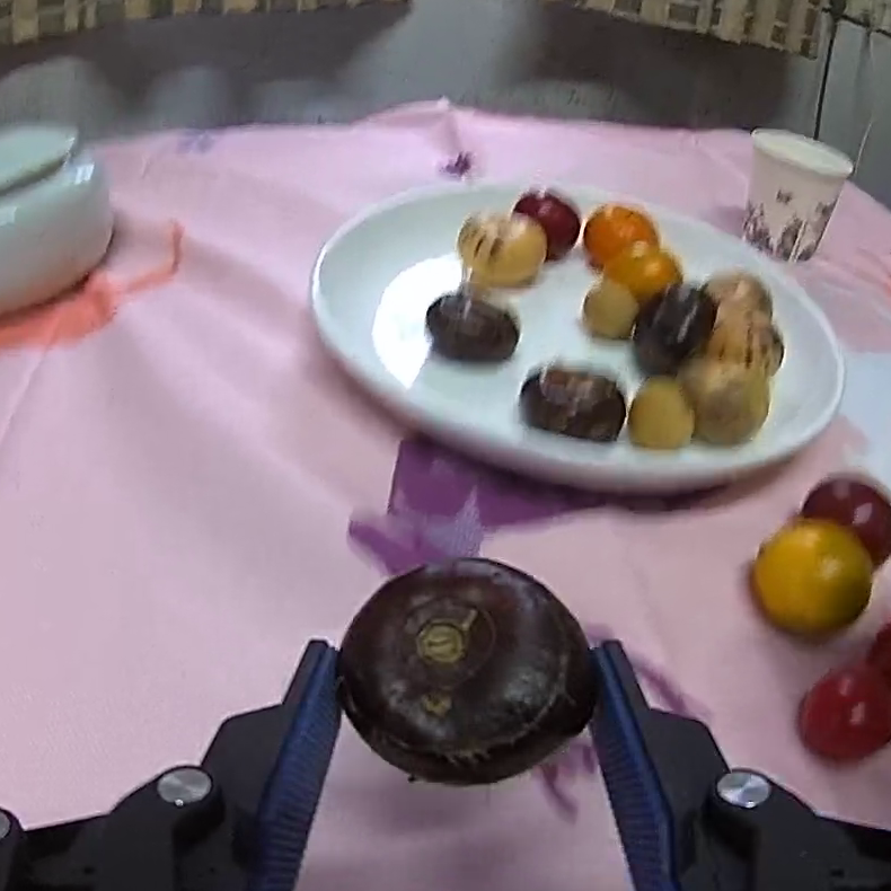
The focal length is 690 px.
Which image half, left or right, should the arm drop a lid in so it is on the other side from the paper cup? Left.
If some code reports x(the dark purple fruit at (470,681)) > x(the paper cup) for this photo, which way across the image, left or right, does its x-axis run? Left.
Cropping slivers off the image's lower edge, which object is lost sooner, the paper cup or the dark purple fruit at (470,681)? The dark purple fruit.
If the camera moved only as far as the dark purple fruit at (470,681) is away, would it still fall short of the paper cup? Yes.
To make 'the dark purple fruit at (470,681) is ___ the camera than the paper cup' true, which would you put in the blank, farther from or closer to? Closer to.
